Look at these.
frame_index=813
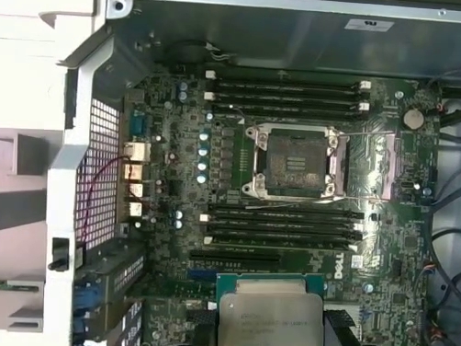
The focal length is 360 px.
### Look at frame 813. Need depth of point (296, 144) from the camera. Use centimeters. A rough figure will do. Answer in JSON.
{"answer_cm": 36}

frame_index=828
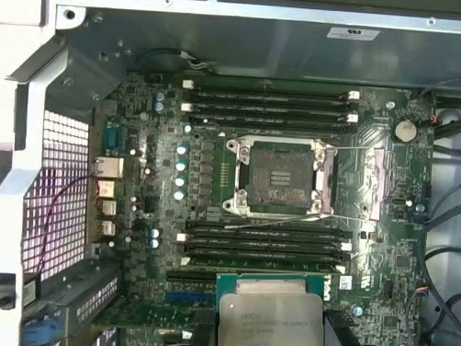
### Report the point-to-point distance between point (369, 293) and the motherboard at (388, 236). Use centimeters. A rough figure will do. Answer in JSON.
{"answer_cm": 6}

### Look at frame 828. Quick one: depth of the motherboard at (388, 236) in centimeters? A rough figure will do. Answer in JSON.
{"answer_cm": 34}

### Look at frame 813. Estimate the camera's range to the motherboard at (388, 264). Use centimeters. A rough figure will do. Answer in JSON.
{"answer_cm": 36}

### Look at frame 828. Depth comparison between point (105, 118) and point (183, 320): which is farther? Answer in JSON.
{"answer": "point (105, 118)"}

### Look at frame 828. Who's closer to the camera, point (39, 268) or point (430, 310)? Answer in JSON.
{"answer": "point (39, 268)"}

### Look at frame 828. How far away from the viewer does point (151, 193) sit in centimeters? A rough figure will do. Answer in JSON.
{"answer_cm": 34}

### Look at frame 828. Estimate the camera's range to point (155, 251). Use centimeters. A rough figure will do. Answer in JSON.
{"answer_cm": 34}

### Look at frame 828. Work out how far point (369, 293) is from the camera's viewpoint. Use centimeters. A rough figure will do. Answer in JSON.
{"answer_cm": 34}

